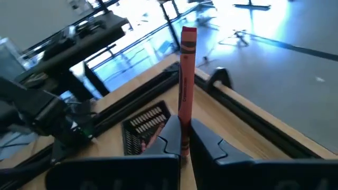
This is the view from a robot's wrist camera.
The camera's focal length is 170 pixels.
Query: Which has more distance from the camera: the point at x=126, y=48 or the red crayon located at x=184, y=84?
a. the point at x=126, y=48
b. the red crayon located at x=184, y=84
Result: a. the point at x=126, y=48
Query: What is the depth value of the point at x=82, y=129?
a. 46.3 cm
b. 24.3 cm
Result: a. 46.3 cm
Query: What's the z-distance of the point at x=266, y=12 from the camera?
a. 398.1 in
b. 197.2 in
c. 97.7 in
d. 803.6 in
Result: c. 97.7 in
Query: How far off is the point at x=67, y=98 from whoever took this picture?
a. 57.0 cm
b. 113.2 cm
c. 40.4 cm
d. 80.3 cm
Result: d. 80.3 cm
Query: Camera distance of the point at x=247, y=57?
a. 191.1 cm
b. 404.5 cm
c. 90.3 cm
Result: a. 191.1 cm
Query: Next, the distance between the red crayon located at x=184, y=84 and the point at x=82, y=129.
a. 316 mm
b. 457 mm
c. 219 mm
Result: b. 457 mm
